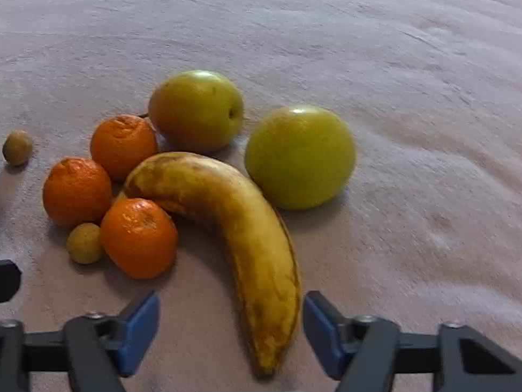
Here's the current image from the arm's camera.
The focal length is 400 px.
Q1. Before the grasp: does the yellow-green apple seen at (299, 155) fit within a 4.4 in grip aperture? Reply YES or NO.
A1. YES

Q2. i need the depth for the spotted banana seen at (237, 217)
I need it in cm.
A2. 21.0 cm

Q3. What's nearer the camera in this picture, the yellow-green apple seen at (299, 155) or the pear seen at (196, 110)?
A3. The yellow-green apple

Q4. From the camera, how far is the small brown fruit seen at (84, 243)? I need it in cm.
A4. 22.7 cm

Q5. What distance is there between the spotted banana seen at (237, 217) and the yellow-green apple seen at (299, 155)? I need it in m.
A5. 0.052 m

